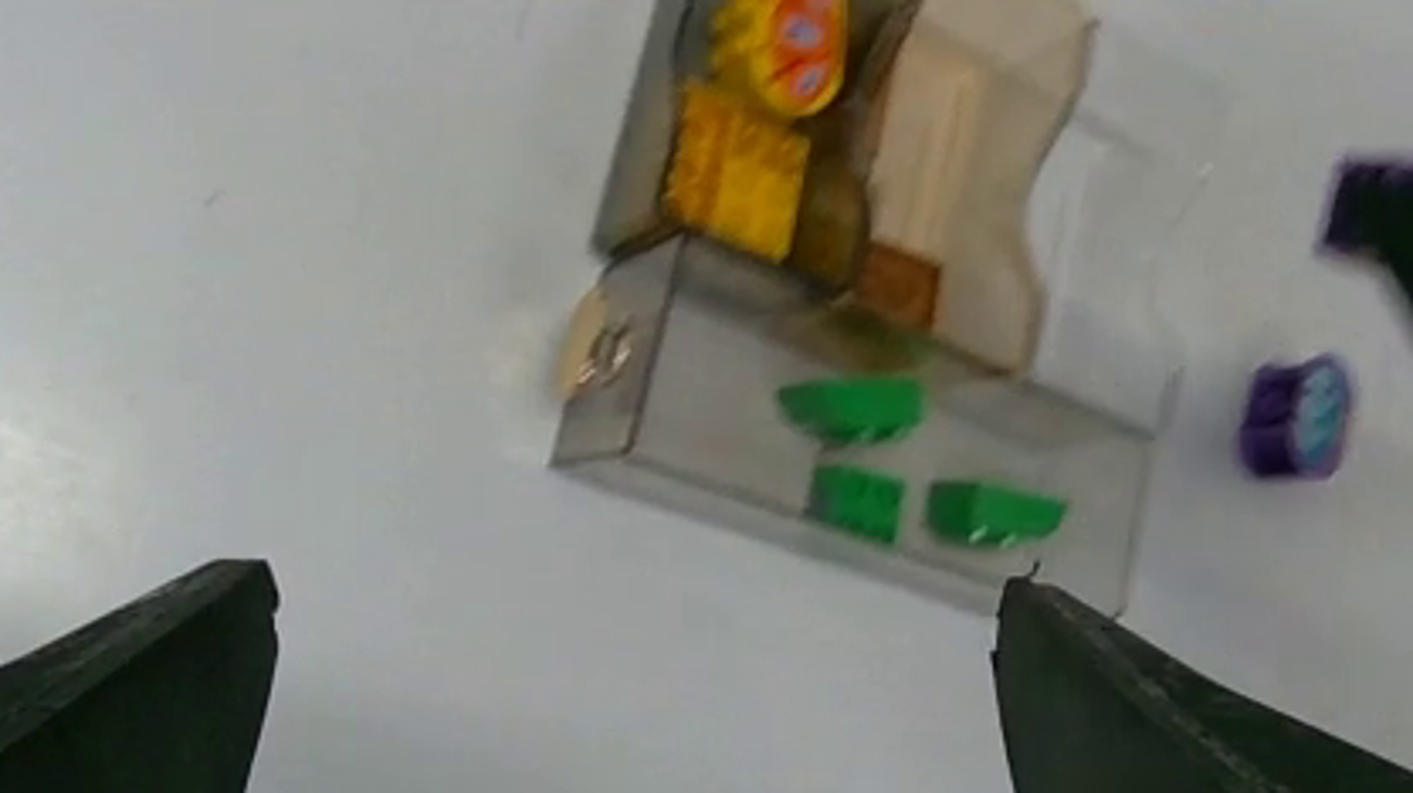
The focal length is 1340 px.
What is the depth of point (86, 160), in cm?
41.6
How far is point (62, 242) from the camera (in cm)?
41.1
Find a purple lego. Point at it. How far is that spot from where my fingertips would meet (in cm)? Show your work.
Where the fingertips would meet: at (626, 602), depth ≈ 14.9 cm
Purple lego: at (1296, 425), depth ≈ 61.9 cm
Ahead = object depth - fingertip depth = 61.9 - 14.9 = 47.0 cm
Right of the fingertips ≈ 29.3 cm
Down from the fingertips ≈ -2.9 cm
Distance = √(ahead² + right² + down²) = √(47.0² + 29.3² + (-2.9)²) = 55.5 cm
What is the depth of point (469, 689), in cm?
45.7
